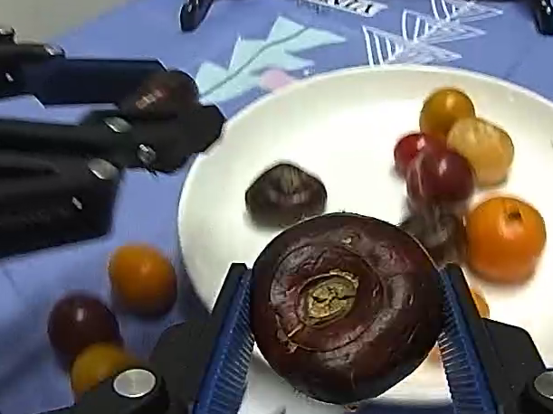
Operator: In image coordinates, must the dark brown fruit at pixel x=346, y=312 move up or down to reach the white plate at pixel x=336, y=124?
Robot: up
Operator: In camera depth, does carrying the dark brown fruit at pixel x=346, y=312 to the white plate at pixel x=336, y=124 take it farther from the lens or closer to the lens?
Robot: farther
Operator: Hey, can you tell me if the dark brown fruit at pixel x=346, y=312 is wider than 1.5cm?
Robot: yes
